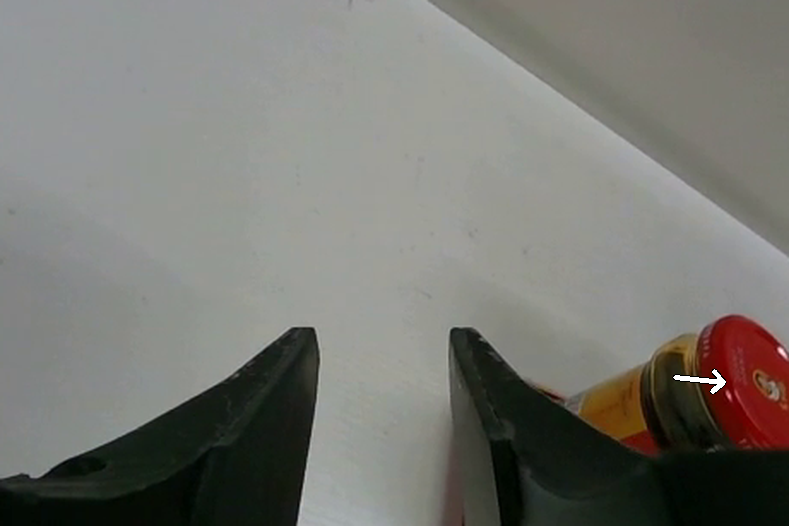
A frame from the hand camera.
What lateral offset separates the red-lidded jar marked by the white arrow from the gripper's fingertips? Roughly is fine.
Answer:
right by 13 centimeters
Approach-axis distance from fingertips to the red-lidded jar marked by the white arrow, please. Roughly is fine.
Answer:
4 centimeters
